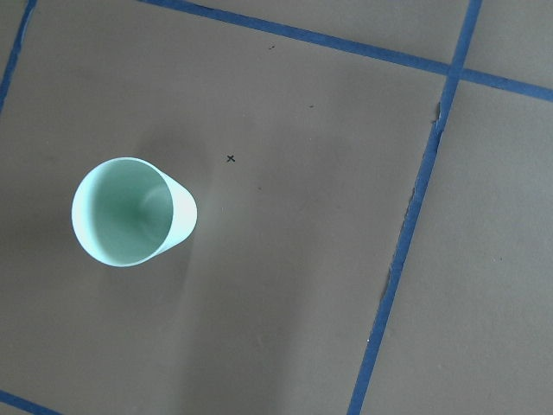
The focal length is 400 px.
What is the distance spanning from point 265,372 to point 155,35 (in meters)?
0.320

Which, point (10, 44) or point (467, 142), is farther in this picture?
point (10, 44)

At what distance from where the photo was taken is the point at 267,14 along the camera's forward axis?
0.360 m

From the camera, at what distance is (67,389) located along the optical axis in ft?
1.199

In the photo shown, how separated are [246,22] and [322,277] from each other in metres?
0.238

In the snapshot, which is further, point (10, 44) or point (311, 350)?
point (10, 44)

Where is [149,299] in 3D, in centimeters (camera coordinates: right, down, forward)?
(-11.5, 8.4, 36.1)

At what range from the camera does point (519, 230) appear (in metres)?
0.330

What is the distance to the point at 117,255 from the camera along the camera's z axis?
0.297m

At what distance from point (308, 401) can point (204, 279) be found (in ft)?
0.452

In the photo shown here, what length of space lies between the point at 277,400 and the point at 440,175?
23.8cm

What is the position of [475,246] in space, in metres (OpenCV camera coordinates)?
(0.165, 0.034, 0.333)

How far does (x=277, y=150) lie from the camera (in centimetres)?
35.4

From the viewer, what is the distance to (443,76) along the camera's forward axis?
341 mm

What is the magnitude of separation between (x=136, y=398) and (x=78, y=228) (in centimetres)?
17.3

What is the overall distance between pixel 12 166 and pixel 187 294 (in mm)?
210

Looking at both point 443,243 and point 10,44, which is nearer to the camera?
point 443,243

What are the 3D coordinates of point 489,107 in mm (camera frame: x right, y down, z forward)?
(179, -83, 336)

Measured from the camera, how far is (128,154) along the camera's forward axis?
36.9 centimetres

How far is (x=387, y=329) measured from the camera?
338 mm

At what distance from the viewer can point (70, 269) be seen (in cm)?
37.0
